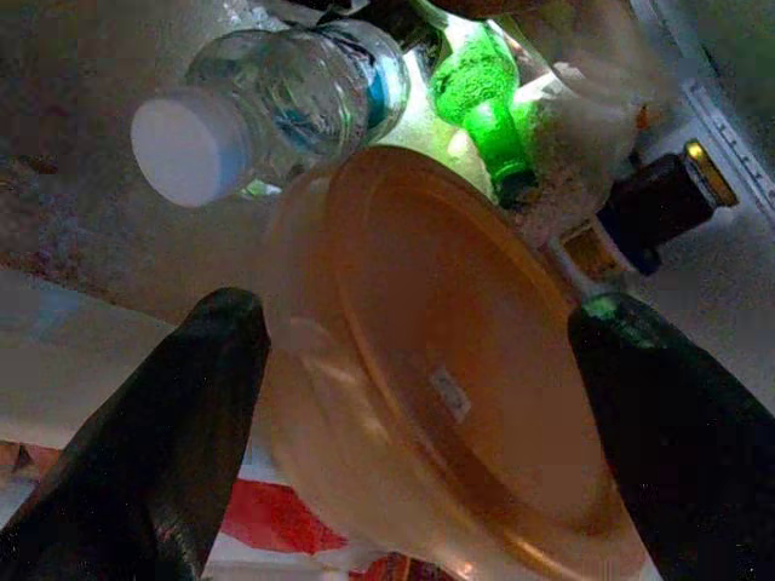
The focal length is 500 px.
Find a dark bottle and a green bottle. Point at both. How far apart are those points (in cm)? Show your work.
Dark bottle: pixel (659, 199), depth ≈ 39.8 cm
Green bottle: pixel (478, 91), depth ≈ 32.8 cm
Offset in the image plane ≈ 17.0 cm
Depth offset = 39.8 - 32.8 = 7.0 cm
Straight-line distance = √(offset in the image plane² + depth offset²) = √(17.0² + 7.0²) = 18.4 cm
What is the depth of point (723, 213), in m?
0.406
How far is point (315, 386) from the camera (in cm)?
10.2
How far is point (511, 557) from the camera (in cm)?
9.7
